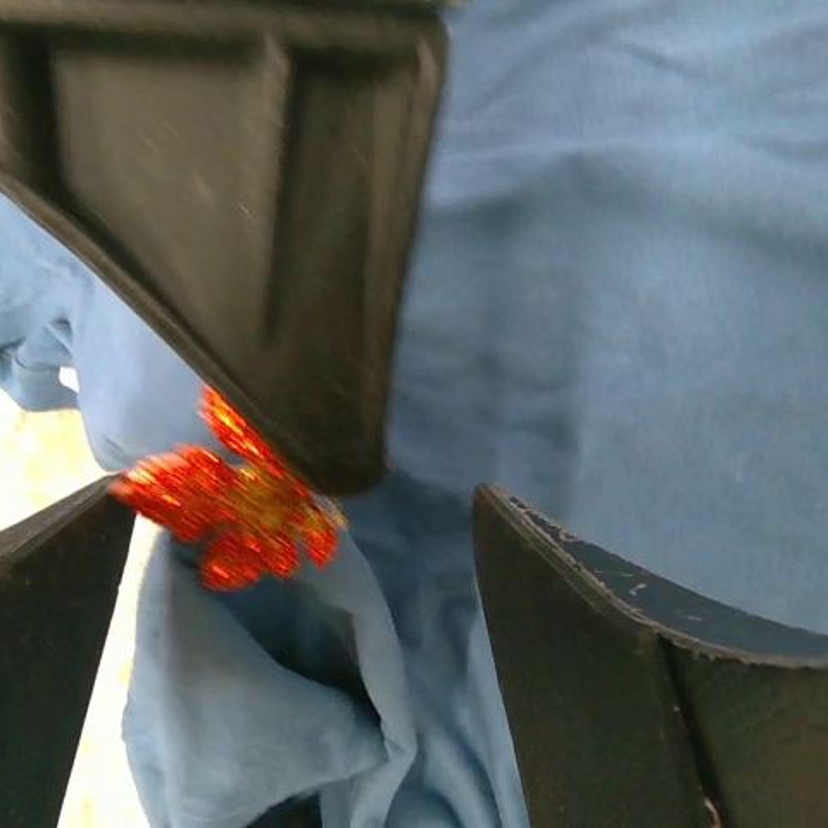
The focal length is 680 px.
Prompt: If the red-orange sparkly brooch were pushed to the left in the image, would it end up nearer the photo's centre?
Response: no

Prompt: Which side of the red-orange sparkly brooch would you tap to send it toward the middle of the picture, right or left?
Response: left

